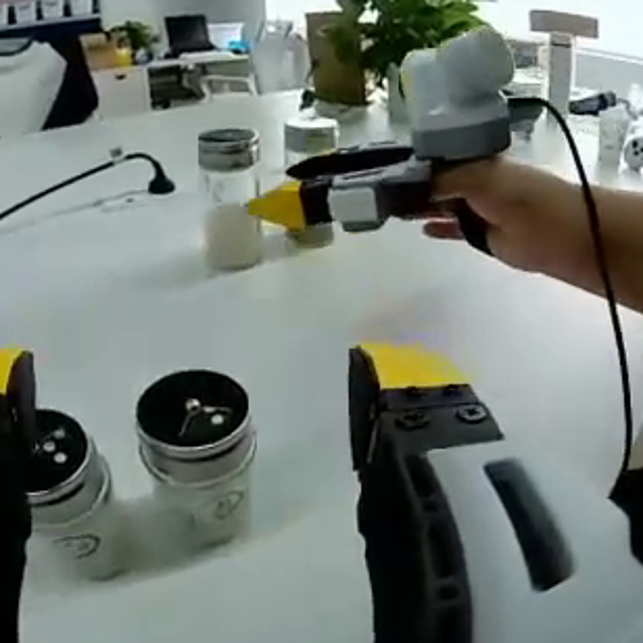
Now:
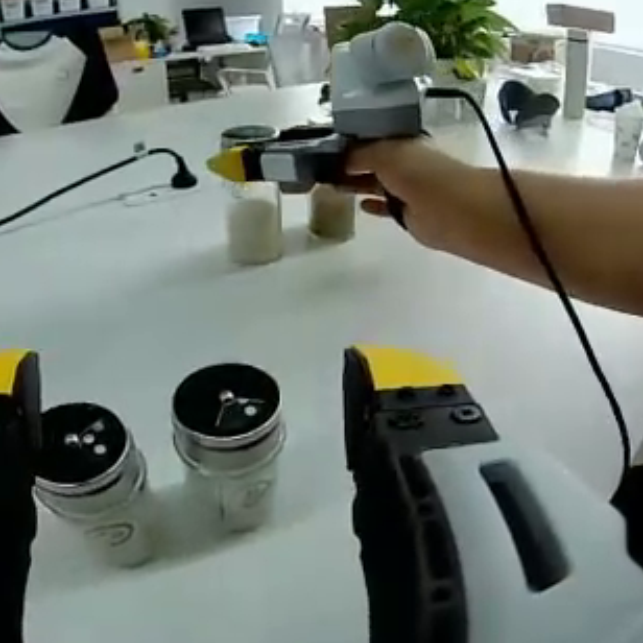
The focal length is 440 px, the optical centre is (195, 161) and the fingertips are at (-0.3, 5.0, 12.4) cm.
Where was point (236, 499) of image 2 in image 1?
[208, 511]
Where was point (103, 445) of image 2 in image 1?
[63, 453]
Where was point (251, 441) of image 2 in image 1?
[219, 451]
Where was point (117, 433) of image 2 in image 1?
[78, 441]
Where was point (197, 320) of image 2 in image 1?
[172, 326]
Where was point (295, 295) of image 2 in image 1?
[271, 300]
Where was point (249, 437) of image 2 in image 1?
[217, 447]
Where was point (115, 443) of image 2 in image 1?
[76, 452]
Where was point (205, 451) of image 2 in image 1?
[171, 462]
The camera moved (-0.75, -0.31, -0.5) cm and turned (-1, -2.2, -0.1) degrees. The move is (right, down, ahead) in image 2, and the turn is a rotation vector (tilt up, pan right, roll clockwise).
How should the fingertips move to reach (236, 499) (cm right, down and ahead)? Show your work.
Match in image 1: (208, 511)
Lens distortion: too large to triangulate
Depth ≈ 14.6 cm
Right of the camera ≈ 1.8 cm
Down from the camera ≈ 14.5 cm
From the fingertips = (right, down, depth) - fingertips = (1.8, 14.5, 14.6) - (-0.3, 5.0, 12.4) = (2.1, 9.5, 2.2) cm
Between the fingers? no
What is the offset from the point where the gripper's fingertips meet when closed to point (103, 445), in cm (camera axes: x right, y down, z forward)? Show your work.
Match in image 1: (63, 453)
Lens distortion: too large to triangulate
Depth ≈ 13.1 cm
Right of the camera ≈ -3.3 cm
Down from the camera ≈ 10.2 cm
From the fingertips = (right, down, depth) - fingertips = (-3.3, 10.2, 13.1) - (-0.3, 5.0, 12.4) = (-3.0, 5.2, 0.7) cm
Between the fingers? no
